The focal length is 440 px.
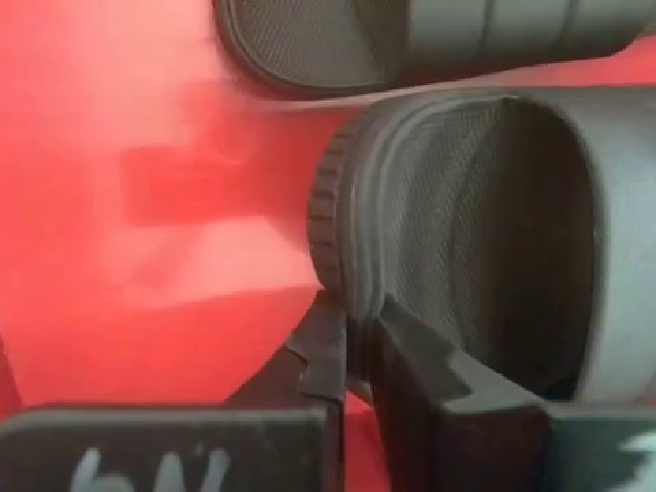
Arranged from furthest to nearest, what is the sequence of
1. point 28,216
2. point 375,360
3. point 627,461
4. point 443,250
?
point 28,216 > point 443,250 > point 375,360 > point 627,461

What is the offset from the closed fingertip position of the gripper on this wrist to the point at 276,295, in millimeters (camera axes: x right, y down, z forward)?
(-30, 6, 109)

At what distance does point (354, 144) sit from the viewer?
4.15 inches

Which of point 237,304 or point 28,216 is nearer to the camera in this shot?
point 28,216

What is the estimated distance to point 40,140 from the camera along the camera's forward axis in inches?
6.84

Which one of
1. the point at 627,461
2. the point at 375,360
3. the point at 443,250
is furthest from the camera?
the point at 443,250

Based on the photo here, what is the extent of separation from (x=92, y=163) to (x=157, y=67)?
0.049 m

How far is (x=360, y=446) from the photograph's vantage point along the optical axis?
0.202 metres

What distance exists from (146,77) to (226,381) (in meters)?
0.148

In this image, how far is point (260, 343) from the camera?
0.732 feet

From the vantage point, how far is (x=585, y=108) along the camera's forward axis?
12.2 centimetres

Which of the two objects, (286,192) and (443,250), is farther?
(286,192)

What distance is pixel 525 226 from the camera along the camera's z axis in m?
0.138

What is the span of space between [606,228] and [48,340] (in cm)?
21.9

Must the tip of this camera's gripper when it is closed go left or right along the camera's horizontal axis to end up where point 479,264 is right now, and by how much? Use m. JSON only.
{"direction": "right", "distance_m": 0.040}

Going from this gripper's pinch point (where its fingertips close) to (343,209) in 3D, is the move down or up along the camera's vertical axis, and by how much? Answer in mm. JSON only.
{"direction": "up", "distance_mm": 26}

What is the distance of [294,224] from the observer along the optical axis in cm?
21.2

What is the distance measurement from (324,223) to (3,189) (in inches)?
6.01

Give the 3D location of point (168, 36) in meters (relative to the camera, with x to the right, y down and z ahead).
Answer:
(-0.065, -0.086, 0.177)

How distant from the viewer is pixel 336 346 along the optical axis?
76mm

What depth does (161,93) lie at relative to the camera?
0.597 feet

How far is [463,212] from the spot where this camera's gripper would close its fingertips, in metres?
0.049

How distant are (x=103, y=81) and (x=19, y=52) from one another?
0.031m

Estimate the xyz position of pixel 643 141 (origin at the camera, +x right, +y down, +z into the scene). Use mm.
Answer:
(82, -27, 120)

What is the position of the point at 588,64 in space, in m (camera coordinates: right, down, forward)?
(0.126, -0.088, 0.221)

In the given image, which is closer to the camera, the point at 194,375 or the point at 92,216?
the point at 92,216
